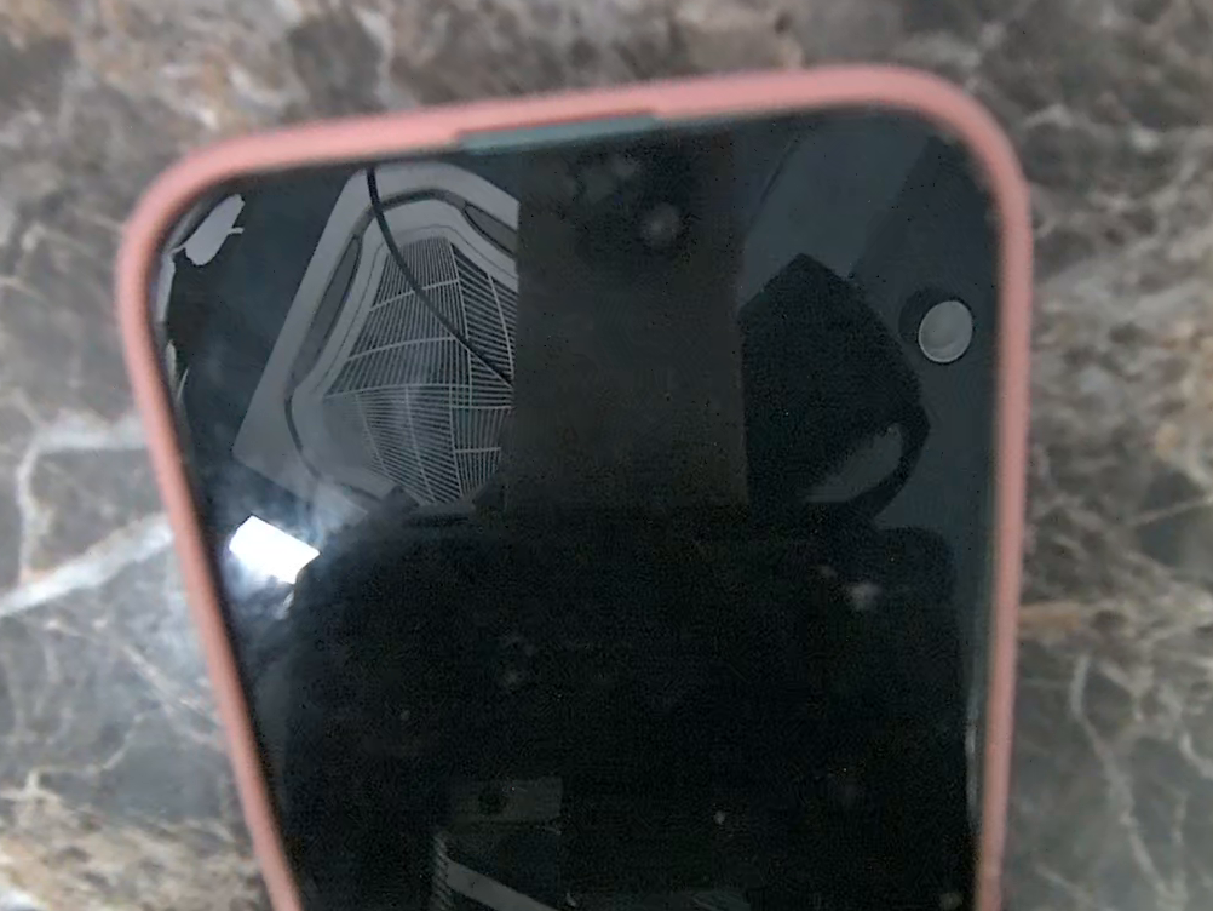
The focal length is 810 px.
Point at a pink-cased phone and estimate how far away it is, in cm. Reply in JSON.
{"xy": [845, 87], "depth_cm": 7.0}
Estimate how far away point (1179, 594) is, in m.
0.086
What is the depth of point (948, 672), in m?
0.085
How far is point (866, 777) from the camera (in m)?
0.087
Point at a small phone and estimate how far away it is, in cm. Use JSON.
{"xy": [579, 376], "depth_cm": 7.5}
